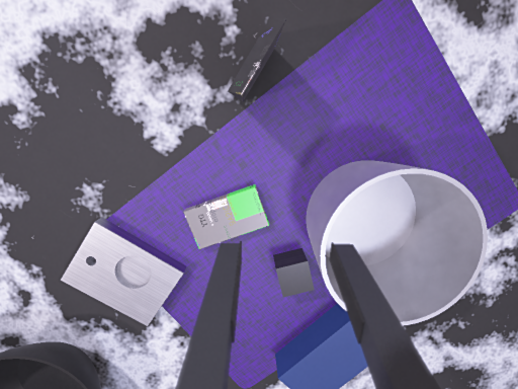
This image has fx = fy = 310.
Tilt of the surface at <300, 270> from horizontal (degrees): 0°
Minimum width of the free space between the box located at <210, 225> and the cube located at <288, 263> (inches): 1.5 inches
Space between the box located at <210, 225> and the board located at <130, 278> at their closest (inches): 1.2 inches
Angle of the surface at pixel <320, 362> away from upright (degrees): 90°
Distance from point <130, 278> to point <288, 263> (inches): 6.6 inches
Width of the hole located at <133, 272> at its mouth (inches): 1.5 inches
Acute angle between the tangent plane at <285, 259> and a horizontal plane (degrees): 90°
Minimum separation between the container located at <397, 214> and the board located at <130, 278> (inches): 5.3 inches
